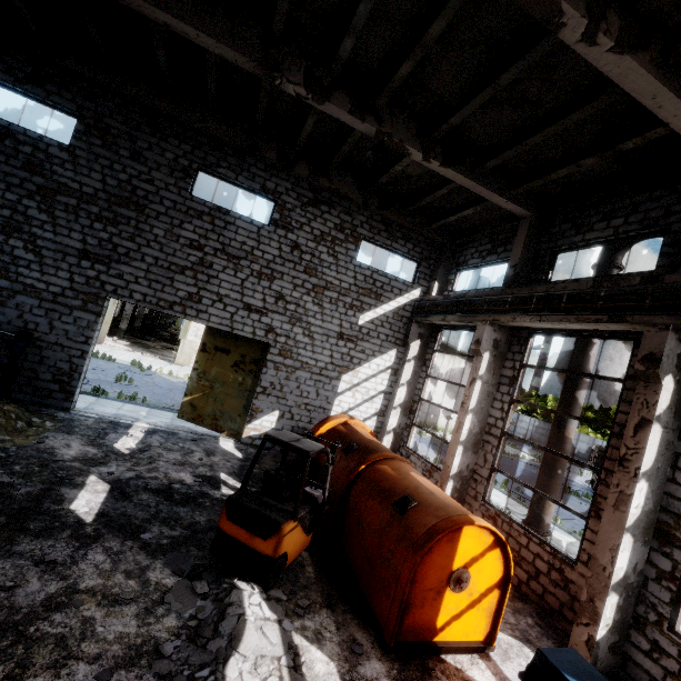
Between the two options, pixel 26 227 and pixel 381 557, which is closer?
pixel 381 557

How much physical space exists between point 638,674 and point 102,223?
16.8 metres

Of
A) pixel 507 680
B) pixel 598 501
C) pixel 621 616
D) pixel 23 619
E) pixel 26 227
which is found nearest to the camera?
pixel 23 619

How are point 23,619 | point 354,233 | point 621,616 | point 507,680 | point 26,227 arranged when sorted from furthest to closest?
1. point 354,233
2. point 26,227
3. point 621,616
4. point 507,680
5. point 23,619

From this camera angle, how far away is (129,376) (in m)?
20.3

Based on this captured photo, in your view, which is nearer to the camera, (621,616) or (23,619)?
(23,619)

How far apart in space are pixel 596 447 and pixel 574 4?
29816 millimetres

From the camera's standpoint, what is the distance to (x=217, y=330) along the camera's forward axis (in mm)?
14039

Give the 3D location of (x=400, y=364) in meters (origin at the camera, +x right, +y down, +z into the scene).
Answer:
(2.56, 1.03, 15.14)

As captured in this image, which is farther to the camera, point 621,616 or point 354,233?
point 354,233

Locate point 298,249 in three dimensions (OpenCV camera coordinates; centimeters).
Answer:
(-159, -346, 1344)

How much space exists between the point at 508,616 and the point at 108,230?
14.9 m

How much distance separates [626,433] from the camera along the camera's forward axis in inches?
265

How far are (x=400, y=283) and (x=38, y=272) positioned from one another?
12478 mm

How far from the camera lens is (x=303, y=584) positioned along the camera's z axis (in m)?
6.61

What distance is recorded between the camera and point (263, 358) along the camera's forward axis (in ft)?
44.7

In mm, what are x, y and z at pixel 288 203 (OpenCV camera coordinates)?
(-1941, -5103, 13211)

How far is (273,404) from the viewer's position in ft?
44.4

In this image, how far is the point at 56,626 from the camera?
4.45m

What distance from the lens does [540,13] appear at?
213 inches

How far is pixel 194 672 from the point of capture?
4.40 metres

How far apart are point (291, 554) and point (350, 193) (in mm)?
11892

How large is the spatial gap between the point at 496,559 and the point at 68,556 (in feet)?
23.3
